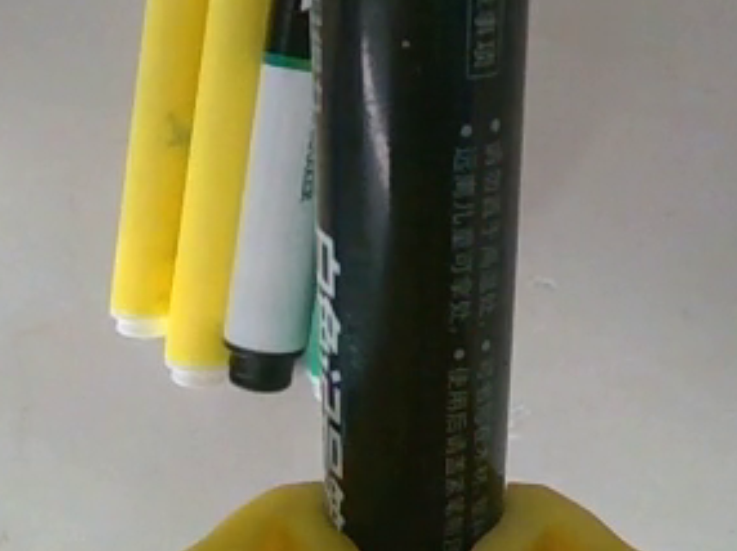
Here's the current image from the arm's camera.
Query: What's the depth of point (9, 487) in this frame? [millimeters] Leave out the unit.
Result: 262
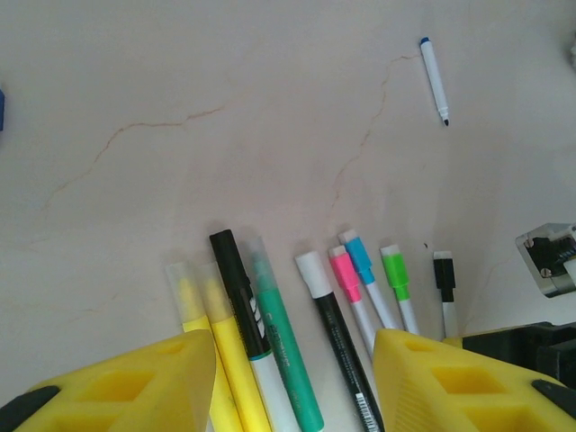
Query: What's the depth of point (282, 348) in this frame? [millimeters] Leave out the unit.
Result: 224
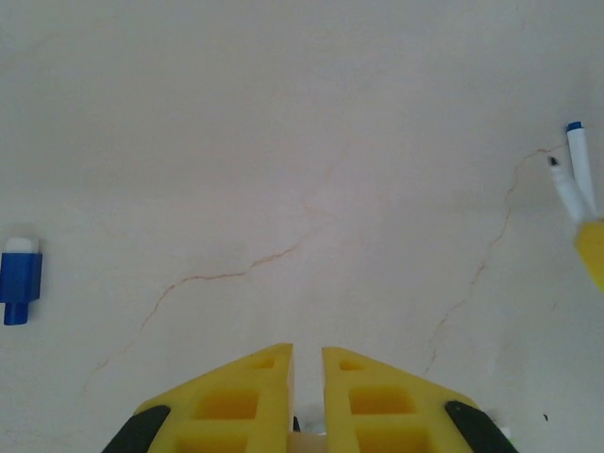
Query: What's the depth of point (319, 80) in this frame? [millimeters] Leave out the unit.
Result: 224
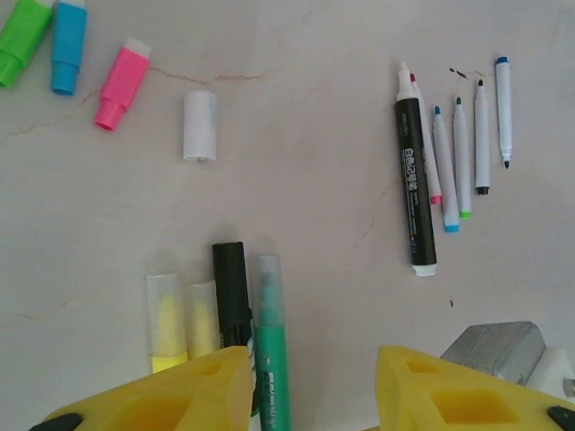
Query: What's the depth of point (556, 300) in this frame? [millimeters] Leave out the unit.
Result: 355
